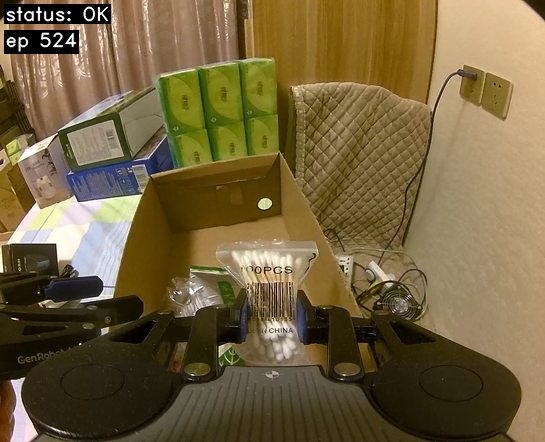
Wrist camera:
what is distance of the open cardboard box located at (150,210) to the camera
About 34.7 cm
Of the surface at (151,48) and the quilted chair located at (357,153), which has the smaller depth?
The quilted chair located at (357,153)
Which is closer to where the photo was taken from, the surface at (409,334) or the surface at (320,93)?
The surface at (409,334)
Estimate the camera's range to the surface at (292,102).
About 55.5 cm
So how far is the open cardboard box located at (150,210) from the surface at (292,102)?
About 42.0 cm
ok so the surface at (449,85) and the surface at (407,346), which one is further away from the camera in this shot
The surface at (449,85)
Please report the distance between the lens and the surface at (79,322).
About 10.3 cm
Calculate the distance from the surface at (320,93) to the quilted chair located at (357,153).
About 19.4 cm
